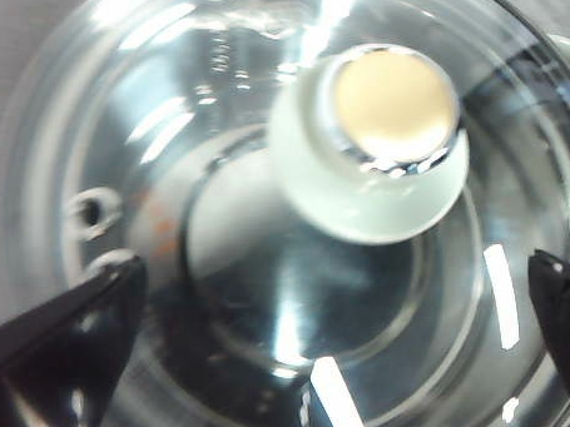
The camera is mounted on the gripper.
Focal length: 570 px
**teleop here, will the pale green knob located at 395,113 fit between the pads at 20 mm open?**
Nope

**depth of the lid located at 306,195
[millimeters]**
Somewhere near 180 mm.

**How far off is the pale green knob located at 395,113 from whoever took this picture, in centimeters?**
The camera is 17.1 cm from the pale green knob located at 395,113.

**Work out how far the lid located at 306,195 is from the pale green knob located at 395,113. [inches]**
About 1.5 in.

